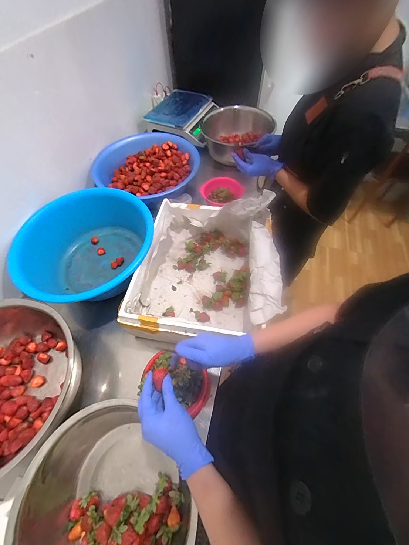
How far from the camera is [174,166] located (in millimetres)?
895

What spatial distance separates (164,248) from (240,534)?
658 mm

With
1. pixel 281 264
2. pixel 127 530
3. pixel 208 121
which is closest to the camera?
pixel 127 530

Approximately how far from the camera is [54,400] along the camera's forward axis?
21.68 inches

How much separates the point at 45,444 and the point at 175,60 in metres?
1.838

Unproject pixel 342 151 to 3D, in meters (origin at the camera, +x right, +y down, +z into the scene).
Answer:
(0.348, -0.304, 0.564)

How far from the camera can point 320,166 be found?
60.1cm

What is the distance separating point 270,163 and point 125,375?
734 mm

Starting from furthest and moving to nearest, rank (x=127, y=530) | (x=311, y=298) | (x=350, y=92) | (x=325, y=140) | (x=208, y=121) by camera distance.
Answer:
1. (x=311, y=298)
2. (x=208, y=121)
3. (x=325, y=140)
4. (x=350, y=92)
5. (x=127, y=530)

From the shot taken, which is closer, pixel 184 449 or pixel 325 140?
pixel 184 449

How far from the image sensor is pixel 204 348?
405mm

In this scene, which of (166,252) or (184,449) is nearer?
(184,449)

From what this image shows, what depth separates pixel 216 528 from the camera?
287 mm

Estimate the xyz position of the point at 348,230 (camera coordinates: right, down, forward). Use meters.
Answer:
(1.030, -0.303, 1.609)

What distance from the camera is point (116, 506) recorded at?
437mm

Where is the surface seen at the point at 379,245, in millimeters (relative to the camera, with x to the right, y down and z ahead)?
(1268, -196, 1622)

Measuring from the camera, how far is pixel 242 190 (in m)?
0.869

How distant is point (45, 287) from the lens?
67.2 cm

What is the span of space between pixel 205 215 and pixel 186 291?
0.265m

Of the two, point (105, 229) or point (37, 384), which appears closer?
point (37, 384)

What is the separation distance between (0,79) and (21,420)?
112.3 cm

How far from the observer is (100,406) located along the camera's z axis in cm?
44.9

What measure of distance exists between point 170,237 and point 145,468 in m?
0.617
